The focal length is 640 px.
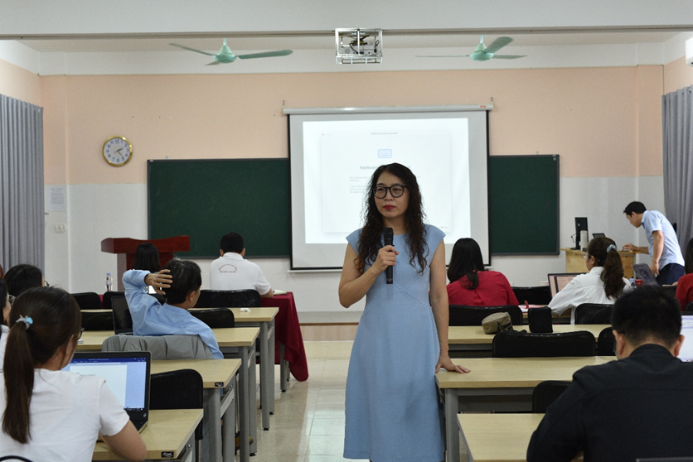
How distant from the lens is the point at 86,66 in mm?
7727

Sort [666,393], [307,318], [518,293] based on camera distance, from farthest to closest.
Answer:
[307,318], [518,293], [666,393]

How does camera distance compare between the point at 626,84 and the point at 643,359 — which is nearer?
the point at 643,359

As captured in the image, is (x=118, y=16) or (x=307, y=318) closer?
(x=118, y=16)

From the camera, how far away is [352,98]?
775cm

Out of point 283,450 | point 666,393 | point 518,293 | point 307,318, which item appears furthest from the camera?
point 307,318

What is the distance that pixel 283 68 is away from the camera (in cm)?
770

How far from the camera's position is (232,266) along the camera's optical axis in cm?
509

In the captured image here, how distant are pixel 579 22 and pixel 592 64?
12.1 feet

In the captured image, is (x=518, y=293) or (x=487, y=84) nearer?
(x=518, y=293)

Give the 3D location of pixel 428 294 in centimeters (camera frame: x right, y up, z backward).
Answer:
(31, -24, -244)

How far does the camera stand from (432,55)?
25.3 ft

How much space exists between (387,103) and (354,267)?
222 inches

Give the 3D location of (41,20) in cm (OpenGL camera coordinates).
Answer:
(-210, 146, -445)

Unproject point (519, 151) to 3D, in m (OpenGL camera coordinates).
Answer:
(2.08, 0.96, -7.77)

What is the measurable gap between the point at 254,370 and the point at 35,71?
18.5ft

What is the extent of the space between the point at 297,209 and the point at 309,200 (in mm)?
181

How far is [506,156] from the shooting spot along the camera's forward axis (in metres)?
7.76

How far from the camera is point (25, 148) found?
7.18 m

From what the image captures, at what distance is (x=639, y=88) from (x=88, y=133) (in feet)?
21.8

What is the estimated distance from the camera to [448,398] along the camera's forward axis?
235 centimetres

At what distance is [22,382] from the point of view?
4.95ft

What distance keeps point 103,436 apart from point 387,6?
3596 mm
